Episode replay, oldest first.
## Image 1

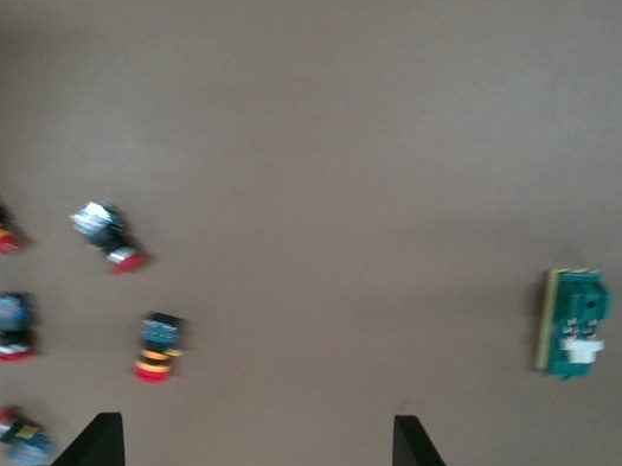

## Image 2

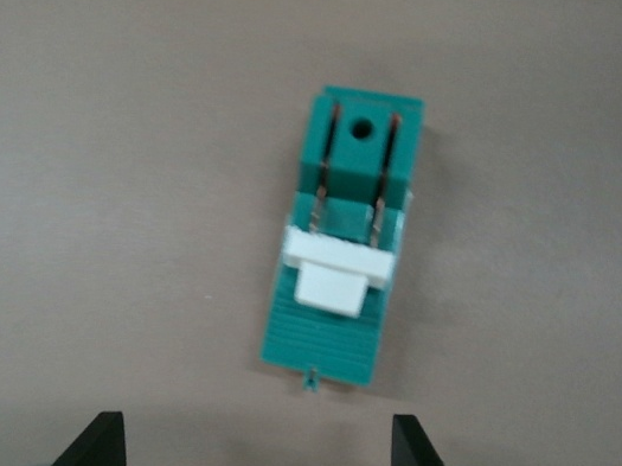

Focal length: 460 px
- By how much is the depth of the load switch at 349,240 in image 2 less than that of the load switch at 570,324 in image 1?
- 321mm.
